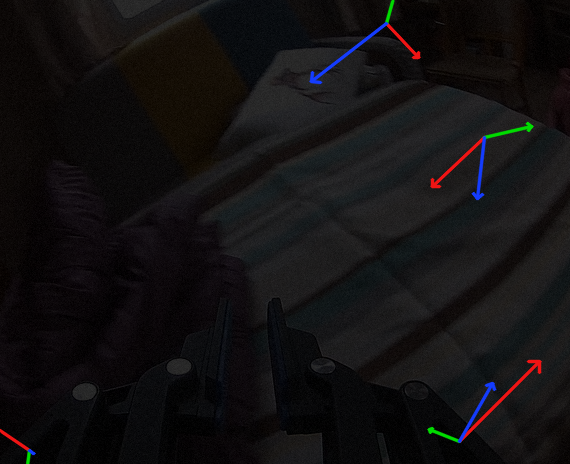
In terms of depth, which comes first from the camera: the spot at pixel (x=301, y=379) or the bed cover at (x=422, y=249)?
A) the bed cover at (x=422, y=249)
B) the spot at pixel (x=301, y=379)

B) the spot at pixel (x=301, y=379)

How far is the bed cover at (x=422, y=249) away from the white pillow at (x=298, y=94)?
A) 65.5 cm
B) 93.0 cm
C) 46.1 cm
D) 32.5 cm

A) 65.5 cm

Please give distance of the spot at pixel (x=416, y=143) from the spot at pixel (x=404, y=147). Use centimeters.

2.0 cm

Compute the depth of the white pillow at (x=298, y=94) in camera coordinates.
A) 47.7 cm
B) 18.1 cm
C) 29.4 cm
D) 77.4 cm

D) 77.4 cm

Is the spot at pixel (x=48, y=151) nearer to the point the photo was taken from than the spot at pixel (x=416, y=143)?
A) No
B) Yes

A) No

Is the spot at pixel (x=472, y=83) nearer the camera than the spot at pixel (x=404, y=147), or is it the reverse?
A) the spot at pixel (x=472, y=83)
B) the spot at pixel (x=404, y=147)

B) the spot at pixel (x=404, y=147)

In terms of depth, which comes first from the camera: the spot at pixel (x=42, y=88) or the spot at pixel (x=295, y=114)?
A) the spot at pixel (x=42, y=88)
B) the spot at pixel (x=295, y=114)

B) the spot at pixel (x=295, y=114)

